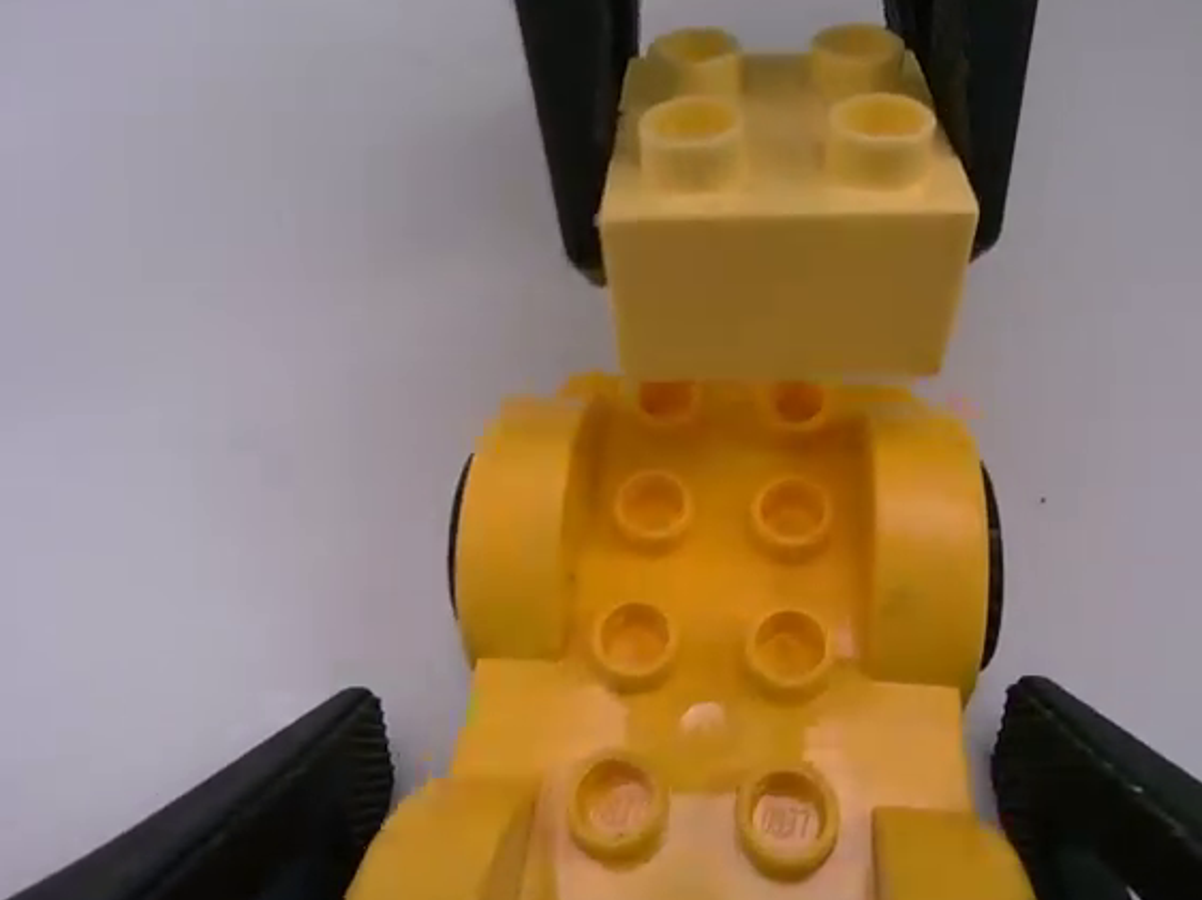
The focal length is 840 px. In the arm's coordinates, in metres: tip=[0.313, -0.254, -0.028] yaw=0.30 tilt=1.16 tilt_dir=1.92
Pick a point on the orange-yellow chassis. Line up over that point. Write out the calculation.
Orange-yellow chassis: at (704, 697)
Spot straight below the gripper: (694, 729)
Gap right in the picture ≈ 0.003 m
Gap up in the picture ≈ -0.001 m
Picture right, in the arm's axes = (cos(yaw), sin(yaw)) = (cos(0.30), sin(0.30)) = (0.955, 0.296)
Picture up, in the arm's axes = (-sin(yaw), cos(yaw)) = (-0.296, 0.955)
Move = gap right × picture right + gap up × picture up = 0.003 × (0.955, 0.296) + (-0.001) × (-0.296, 0.955) = (0.003, 0.000) m
Target = tip + move = (0.313, -0.254) + (0.003, 0.000) = (0.316, -0.254) m
Distance to move = √(0.003² + 0.000²) = 0.003 m
Already lined up (within 0.02 m)? 0.003 < 0.02, so yes
